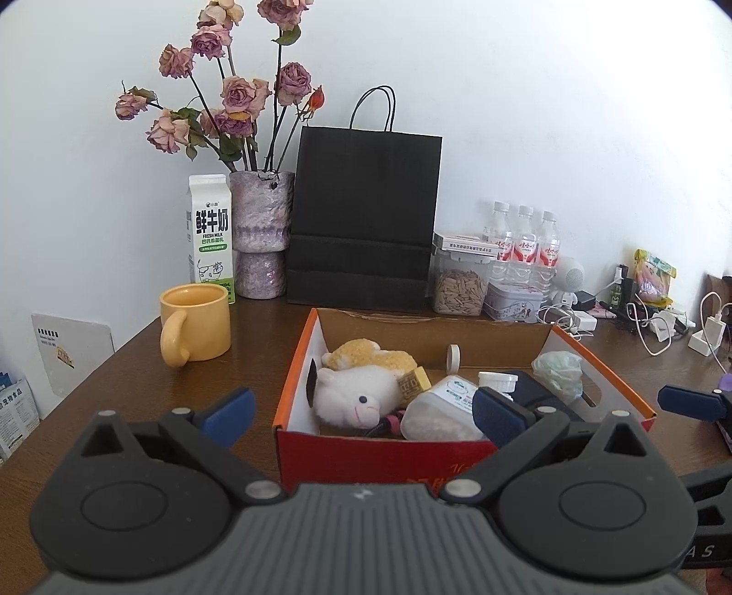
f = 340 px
which of the spot at pixel [151, 397] and the spot at pixel [182, 110] does the camera see from farther away
=> The spot at pixel [182, 110].
How far is the spot at pixel [298, 276] from me, looking through this camera?
=> 620mm.
the spot at pixel [447, 39] or the spot at pixel [253, 339] nearer to camera
=> The spot at pixel [253, 339].
Tell me the distance from the camera to the spot at pixel [562, 337].
=> 397mm.
